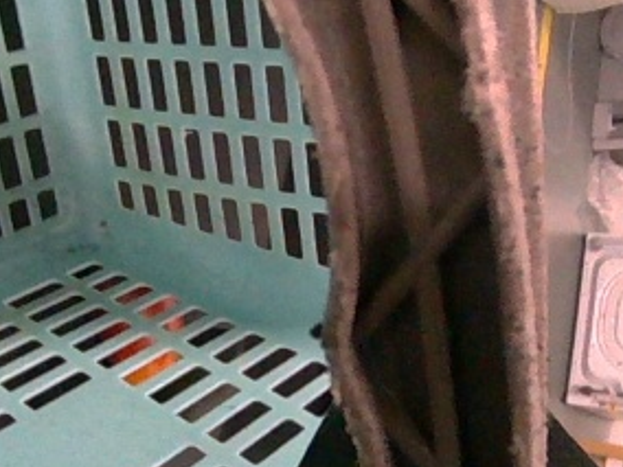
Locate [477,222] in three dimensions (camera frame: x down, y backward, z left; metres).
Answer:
(-0.001, -0.074, -0.014)

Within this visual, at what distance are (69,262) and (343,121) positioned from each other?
32.1 cm

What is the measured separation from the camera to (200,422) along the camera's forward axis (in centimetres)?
28.4

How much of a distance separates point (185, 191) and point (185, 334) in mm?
58

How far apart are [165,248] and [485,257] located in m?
0.297

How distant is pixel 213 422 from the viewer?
284 millimetres

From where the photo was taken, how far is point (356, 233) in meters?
0.074

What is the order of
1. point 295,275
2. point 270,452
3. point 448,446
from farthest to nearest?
point 295,275 > point 270,452 > point 448,446

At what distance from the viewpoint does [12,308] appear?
35.1 centimetres

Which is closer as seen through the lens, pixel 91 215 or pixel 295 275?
pixel 295 275

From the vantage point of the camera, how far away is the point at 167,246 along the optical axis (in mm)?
361

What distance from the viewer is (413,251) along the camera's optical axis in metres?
0.075

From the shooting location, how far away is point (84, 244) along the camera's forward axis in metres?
0.382

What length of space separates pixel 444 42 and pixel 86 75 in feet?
1.014

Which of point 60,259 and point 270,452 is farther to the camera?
point 60,259

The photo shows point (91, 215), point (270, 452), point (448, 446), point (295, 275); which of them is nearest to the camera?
point (448, 446)

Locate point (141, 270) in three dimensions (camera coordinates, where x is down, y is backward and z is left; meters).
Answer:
(0.015, -0.366, 0.070)

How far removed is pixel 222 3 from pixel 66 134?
10.5 cm

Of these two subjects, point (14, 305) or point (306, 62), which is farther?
point (14, 305)

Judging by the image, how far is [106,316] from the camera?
0.342 metres

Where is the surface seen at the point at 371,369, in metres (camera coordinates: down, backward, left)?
(0.012, -0.076, -0.005)

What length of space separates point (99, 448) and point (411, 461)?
0.730 ft

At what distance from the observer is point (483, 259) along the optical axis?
0.074 metres
